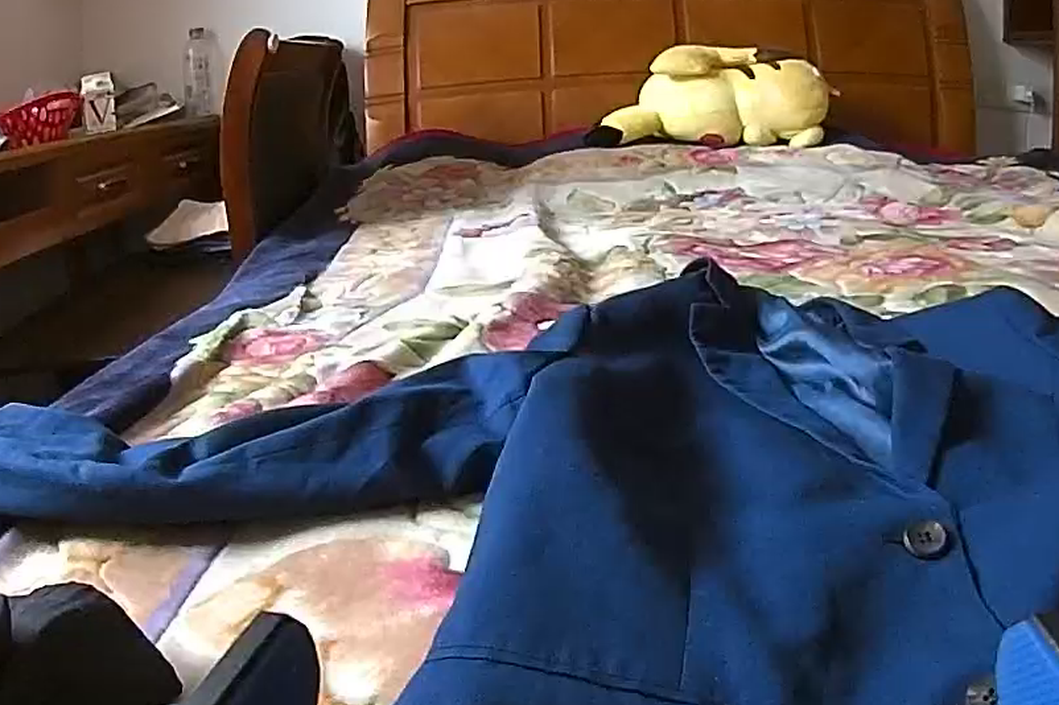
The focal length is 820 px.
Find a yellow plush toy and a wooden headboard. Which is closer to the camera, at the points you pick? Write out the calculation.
Yellow plush toy: at (758, 97), depth ≈ 152.9 cm
Wooden headboard: at (524, 49), depth ≈ 169.2 cm
Comparison: 152.9 < 169.2
Closer: yellow plush toy
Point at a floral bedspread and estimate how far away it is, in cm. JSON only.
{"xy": [465, 258], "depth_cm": 99.8}
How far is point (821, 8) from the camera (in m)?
1.730
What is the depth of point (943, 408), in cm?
42.2
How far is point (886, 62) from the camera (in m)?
1.760
